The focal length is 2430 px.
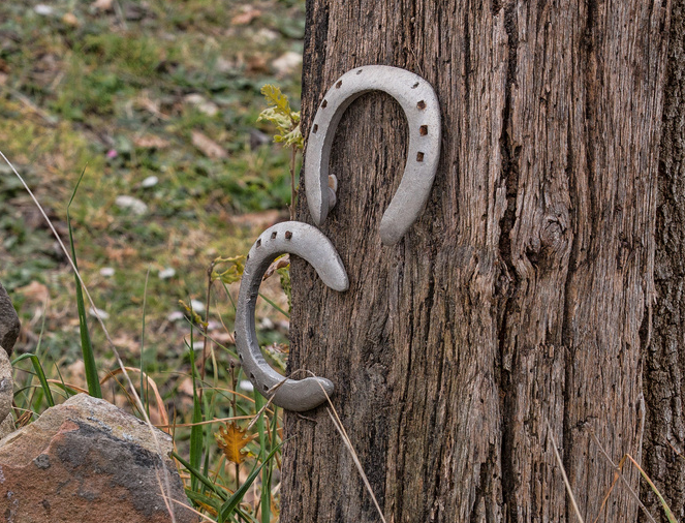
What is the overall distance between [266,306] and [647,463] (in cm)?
469

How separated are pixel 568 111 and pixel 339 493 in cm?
83

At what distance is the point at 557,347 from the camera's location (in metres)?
3.76

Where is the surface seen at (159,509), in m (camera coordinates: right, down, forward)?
(-0.32, 0.43, 4.20)

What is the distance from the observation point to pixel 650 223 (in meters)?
3.83

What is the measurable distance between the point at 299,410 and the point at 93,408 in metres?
0.40

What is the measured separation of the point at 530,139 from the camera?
144 inches

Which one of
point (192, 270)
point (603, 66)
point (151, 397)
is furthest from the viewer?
point (192, 270)

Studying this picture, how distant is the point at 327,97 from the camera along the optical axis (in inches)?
154

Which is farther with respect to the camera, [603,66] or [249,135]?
[249,135]

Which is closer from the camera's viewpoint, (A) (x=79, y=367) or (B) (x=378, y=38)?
(B) (x=378, y=38)

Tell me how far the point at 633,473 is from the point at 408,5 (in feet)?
2.81

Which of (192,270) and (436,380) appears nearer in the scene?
(436,380)

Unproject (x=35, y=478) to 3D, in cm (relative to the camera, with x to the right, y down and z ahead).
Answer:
(-52, 37, 408)

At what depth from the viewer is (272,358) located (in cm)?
482

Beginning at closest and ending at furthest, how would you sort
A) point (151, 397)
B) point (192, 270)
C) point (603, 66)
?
point (603, 66) → point (151, 397) → point (192, 270)

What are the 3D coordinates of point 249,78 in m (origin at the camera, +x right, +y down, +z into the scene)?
(-0.41, -0.81, 10.73)

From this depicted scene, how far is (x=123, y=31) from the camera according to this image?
10882 mm

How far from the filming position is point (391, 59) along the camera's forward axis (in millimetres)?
3795

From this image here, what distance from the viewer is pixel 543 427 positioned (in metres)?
3.79

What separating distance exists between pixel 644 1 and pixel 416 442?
79 cm

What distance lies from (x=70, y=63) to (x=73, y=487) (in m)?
6.37

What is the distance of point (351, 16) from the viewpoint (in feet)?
12.6
